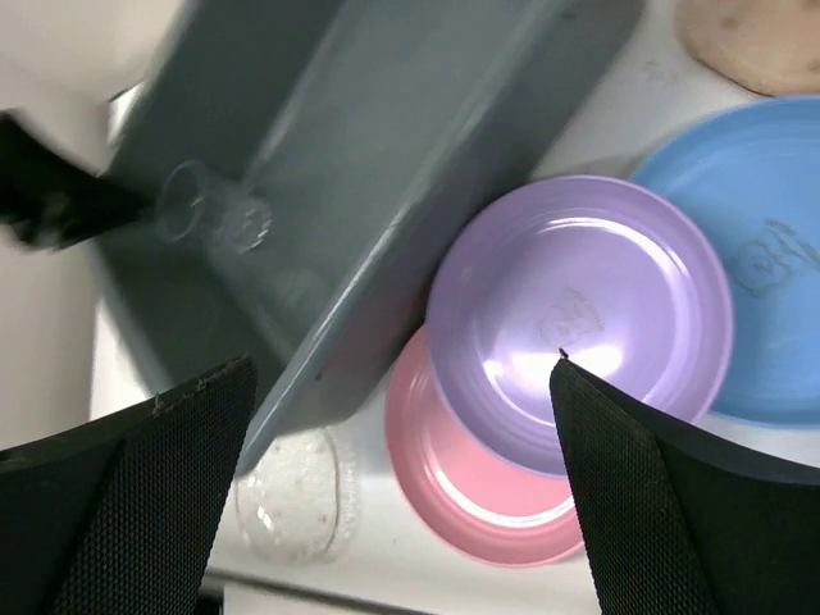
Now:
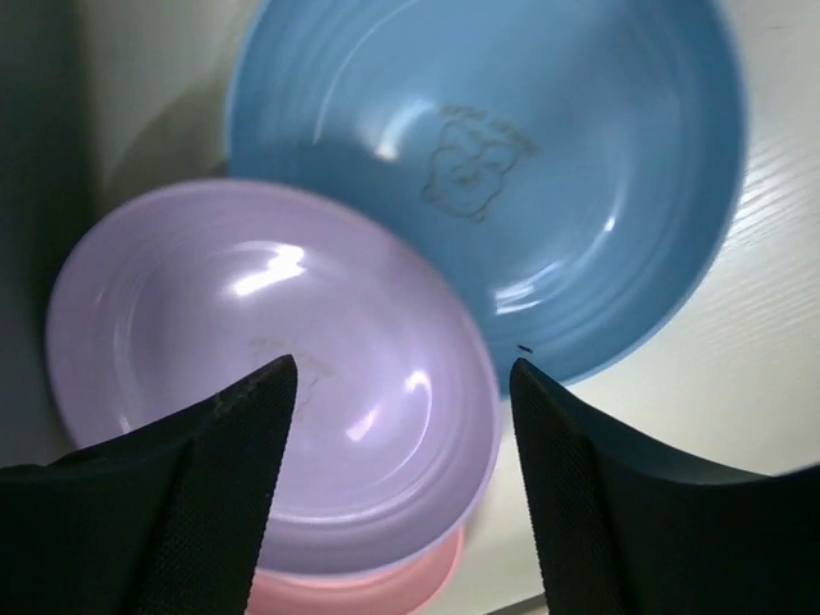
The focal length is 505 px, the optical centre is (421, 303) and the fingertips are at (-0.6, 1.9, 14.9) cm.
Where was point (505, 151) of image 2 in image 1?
[798, 261]
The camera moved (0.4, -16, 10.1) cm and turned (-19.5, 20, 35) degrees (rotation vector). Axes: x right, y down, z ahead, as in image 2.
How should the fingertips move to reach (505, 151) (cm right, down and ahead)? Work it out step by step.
In image 1: (798, 261)
Lens distortion: small
With the camera's turn undone = (798, 261) rotated by (19.5, -20, -35) degrees = (479, -57)
Disparity in y = -57 - 151 = -208 px
Pixels from centre = -57 - 303 = -360 px
Depth = (focal length * move down - pixels from centre * move ahead) / disparity = (505 * (-16) - (-360) * 10.1) / (-208) = (-8080 - (-3636)) / (-208) = -4444 / (-208) = 21.4 cm
Right of the camera = (x - centre x) * depth / focal length = (505 - 421) * 21.4 / 505 = 3.6 cm
Down from the camera = (y - centre y) * depth / focal length = (151 - 303) * 21.4 / 505 = -6.4 cm
Offset = (right, down, depth) - fingertips = (3.6, -6.4, 21.4) - (-0.6, 1.9, 14.9) = (4.2, -8.3, 6.5) cm
Would closing now pinch that exact spot? no
